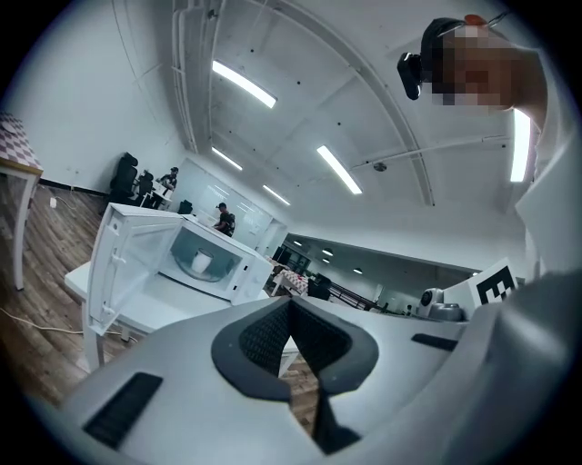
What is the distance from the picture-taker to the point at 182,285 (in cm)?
44.0

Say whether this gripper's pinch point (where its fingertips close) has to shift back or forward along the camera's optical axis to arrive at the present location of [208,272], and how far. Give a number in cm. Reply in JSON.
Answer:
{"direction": "forward", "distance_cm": 48.0}

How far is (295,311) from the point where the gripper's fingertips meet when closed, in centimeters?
1.7

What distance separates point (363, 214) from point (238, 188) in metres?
4.677

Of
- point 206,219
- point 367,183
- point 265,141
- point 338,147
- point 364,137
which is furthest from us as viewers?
point 265,141

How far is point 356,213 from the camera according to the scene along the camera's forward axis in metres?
3.692

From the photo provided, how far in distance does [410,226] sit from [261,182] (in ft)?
17.994

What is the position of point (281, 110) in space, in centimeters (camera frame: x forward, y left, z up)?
(245.5, 20.4, 265.9)

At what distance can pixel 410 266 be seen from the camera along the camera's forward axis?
4629 millimetres

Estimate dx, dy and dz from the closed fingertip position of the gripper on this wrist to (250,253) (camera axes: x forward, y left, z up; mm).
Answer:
(462, 180, -47)

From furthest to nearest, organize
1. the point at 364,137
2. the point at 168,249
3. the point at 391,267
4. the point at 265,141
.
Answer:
the point at 391,267 > the point at 265,141 > the point at 364,137 > the point at 168,249

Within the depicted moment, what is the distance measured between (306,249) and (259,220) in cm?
231.0

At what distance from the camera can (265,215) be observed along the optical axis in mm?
5765

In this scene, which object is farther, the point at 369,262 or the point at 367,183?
the point at 369,262

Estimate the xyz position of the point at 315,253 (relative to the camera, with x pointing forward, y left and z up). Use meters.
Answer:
(5.552, -1.003, -0.963)

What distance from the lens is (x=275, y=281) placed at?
329.3 centimetres

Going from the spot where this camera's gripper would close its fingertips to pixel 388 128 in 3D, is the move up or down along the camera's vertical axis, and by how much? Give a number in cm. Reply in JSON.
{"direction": "up", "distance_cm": 175.5}

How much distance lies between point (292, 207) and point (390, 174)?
13.866ft

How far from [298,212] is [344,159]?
332.2 centimetres

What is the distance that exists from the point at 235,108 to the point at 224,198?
318.7 centimetres

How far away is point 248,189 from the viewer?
18.041 ft

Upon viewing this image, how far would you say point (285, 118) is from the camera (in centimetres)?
263.0

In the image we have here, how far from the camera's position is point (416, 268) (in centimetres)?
450.0

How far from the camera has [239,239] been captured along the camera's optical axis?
17.266 feet

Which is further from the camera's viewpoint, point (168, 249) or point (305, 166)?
point (305, 166)

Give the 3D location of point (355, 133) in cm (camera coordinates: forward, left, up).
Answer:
(217.5, -123.4, 185.8)

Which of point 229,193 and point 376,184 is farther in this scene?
point 229,193
